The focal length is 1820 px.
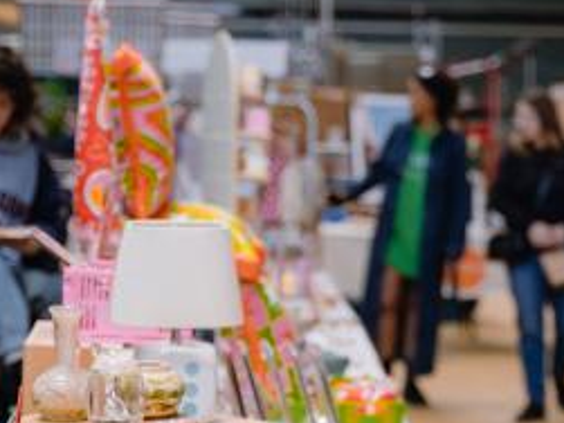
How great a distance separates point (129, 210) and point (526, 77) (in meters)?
15.3

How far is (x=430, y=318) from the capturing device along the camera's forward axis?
888 centimetres

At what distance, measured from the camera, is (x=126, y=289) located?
285 cm

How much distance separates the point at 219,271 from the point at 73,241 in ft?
4.13

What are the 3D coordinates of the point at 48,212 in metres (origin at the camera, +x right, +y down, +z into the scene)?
(-0.69, 0.00, 5.41)

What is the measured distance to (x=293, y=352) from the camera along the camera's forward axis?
389 centimetres

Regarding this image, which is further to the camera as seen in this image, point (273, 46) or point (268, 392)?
point (273, 46)

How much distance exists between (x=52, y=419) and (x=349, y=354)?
2.98m

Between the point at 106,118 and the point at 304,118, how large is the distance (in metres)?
4.35

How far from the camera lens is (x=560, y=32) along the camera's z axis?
18.8 metres

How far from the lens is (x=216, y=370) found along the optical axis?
3.09 meters

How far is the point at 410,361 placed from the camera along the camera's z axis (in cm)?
900

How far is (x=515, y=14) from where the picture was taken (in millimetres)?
19146

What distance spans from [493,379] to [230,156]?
212 inches

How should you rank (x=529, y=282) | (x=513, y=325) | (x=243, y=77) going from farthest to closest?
(x=513, y=325), (x=529, y=282), (x=243, y=77)

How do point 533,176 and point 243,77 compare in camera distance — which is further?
point 533,176

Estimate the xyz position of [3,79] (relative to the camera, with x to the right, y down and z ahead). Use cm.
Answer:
(-80, -38, 529)

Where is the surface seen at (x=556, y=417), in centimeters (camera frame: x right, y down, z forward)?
(135, 101, 891)

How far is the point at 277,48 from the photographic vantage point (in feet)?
33.3

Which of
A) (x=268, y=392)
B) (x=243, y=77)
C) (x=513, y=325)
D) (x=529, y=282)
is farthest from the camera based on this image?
(x=513, y=325)

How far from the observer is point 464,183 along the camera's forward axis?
886cm

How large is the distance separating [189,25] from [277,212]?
144cm

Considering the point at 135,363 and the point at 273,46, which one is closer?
the point at 135,363
